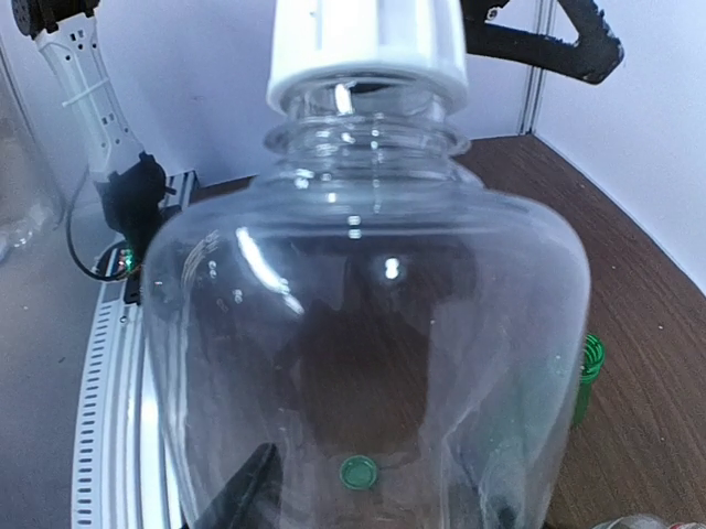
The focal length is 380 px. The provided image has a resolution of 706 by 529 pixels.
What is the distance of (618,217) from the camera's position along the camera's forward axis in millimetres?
519

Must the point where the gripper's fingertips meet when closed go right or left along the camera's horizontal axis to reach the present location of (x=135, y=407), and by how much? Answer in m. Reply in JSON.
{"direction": "left", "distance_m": 0.237}

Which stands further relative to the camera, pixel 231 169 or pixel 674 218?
pixel 231 169

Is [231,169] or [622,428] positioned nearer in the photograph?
[622,428]

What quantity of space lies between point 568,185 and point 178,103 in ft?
2.303

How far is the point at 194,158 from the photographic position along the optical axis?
64.0cm

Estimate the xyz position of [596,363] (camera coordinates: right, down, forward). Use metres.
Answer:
(0.140, 0.059, 0.184)

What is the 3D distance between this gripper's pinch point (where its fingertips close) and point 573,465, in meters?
0.296

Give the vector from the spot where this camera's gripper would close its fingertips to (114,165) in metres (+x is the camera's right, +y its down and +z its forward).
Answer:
(-0.284, -0.166, 0.267)

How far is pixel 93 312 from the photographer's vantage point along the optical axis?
1.361 feet

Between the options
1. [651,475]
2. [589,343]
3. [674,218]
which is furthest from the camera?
[674,218]

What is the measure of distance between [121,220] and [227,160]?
0.300 metres

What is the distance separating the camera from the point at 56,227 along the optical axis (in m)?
0.559

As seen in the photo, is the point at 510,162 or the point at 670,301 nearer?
the point at 670,301

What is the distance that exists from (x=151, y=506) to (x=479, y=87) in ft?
2.755

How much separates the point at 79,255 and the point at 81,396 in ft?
0.901

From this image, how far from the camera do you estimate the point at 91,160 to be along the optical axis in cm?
34.9

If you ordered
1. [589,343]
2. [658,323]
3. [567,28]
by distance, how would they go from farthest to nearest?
[567,28]
[658,323]
[589,343]

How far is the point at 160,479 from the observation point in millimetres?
274

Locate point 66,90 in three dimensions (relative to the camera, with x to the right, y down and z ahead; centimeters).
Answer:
(-31.5, -18.5, 28.9)

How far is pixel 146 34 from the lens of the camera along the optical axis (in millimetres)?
459

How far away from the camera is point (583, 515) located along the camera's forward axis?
0.235 m

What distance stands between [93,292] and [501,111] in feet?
2.735

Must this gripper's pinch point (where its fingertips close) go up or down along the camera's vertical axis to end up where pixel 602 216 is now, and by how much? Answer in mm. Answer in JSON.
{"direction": "up", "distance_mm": 130}

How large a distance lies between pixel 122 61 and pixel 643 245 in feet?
2.945

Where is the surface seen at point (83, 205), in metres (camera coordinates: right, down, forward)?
(-0.543, -0.112, 0.595)

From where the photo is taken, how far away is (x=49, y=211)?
564mm
